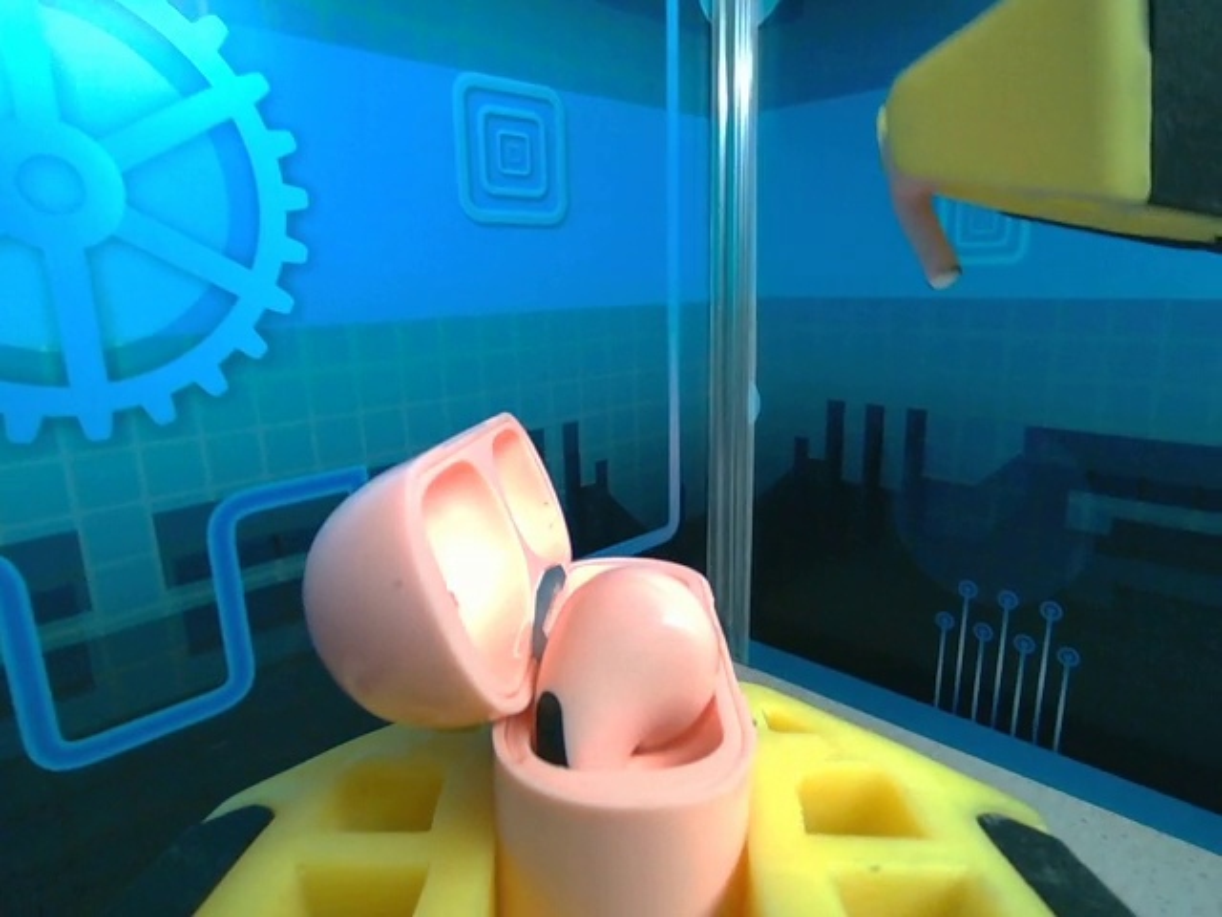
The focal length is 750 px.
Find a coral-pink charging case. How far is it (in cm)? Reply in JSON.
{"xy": [426, 568], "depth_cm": 6.0}
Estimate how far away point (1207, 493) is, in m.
0.568
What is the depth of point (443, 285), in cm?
59.8
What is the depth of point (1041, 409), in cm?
64.1
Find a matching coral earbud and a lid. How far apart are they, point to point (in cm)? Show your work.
Matching coral earbud: at (631, 667), depth ≈ 6.6 cm
Lid: at (482, 562), depth ≈ 7.4 cm
Offset in the image plane ≈ 1.7 cm
Depth offset = 7.4 - 6.6 = 0.8 cm
Straight-line distance = √(offset in the image plane² + depth offset²) = √(1.7² + 0.8²) = 1.9 cm
